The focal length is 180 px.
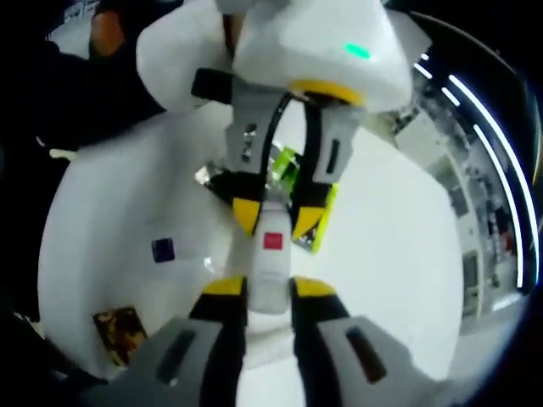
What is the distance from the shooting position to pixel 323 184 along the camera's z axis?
12.6cm

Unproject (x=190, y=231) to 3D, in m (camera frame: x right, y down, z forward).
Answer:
(-0.075, 0.029, 0.155)

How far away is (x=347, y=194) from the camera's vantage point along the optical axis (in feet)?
0.798

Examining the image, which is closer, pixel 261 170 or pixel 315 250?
pixel 261 170

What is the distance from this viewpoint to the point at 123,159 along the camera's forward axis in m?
0.157

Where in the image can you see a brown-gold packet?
(119, 326)

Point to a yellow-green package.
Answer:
(317, 225)

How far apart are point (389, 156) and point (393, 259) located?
26.9cm

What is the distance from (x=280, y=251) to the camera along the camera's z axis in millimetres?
126

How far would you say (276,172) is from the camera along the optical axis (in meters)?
0.213

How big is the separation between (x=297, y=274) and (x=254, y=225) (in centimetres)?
7.3

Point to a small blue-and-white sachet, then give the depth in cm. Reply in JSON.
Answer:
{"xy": [164, 248], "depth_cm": 13.8}

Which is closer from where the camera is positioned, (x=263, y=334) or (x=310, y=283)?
(x=310, y=283)

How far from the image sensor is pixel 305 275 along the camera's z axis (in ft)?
0.565

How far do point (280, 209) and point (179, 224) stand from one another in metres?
0.097

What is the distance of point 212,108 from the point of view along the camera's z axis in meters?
0.235

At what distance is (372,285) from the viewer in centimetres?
19.1

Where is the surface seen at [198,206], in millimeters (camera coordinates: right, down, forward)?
(-72, 5, 168)

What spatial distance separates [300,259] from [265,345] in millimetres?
98

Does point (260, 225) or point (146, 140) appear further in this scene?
point (146, 140)
